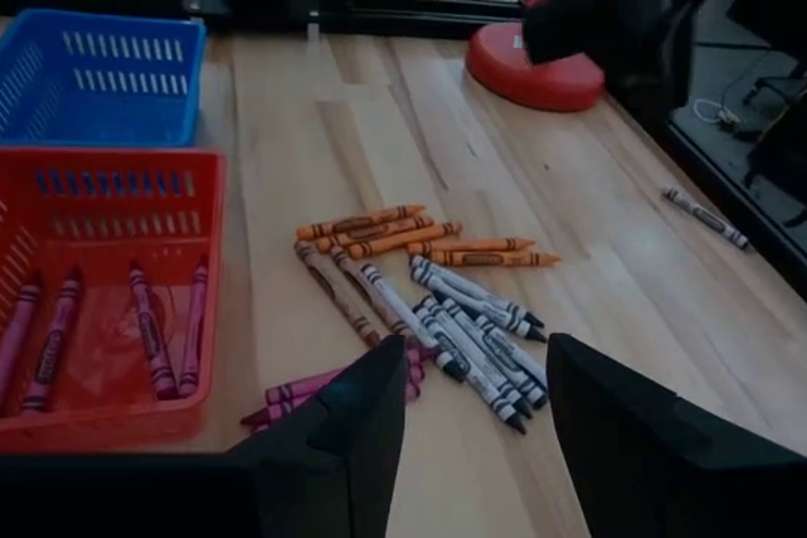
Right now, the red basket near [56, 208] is 264 millimeters from the gripper tips.
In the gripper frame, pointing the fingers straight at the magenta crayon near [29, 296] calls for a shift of 211 millimeters left and 39 millimeters down.
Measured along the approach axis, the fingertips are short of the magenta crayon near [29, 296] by 122 millimeters.
